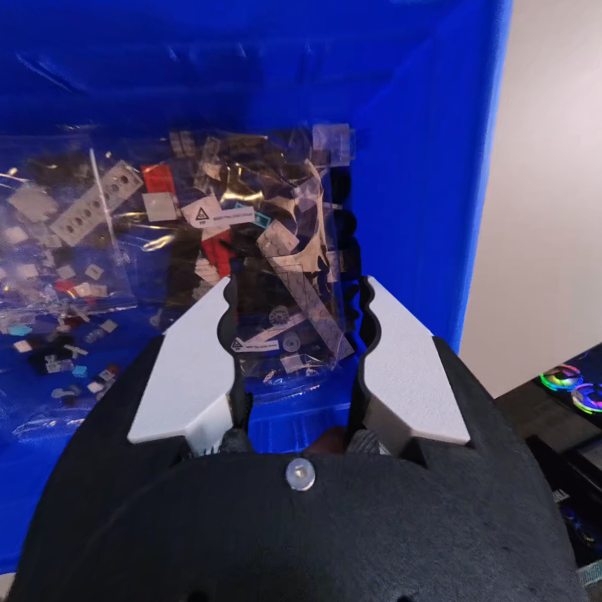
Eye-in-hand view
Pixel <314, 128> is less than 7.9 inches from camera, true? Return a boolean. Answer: True
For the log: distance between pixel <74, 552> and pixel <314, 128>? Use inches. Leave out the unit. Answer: 8
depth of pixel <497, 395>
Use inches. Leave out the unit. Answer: 11
